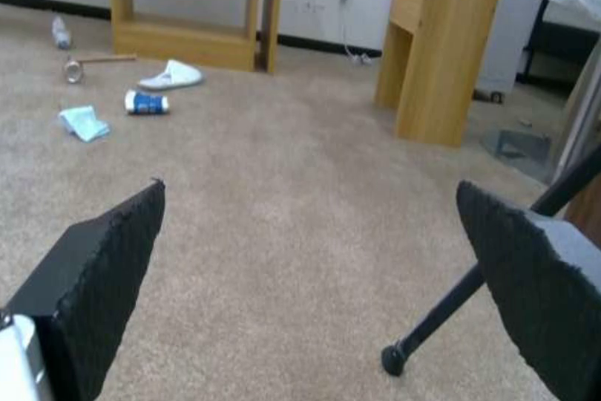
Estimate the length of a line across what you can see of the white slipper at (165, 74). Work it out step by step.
True span ≈ 20.0 cm
Edge pixels: (142, 78), (198, 69)
Span in the image = √((198 − 142)² + (78 − 69)²) = 57 px
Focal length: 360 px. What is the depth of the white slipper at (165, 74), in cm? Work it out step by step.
Distance from the camera = focal length × true span ÷ span in the image = 360 × 20.0 ÷ 57 = 126.3 cm
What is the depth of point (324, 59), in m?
2.045
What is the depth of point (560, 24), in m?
2.141
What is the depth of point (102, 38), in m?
1.598
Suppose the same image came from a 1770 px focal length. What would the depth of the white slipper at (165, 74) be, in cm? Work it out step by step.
Distance from the camera = focal length × true span ÷ span in the image = 1770 × 20.0 ÷ 57 = 621.1 cm
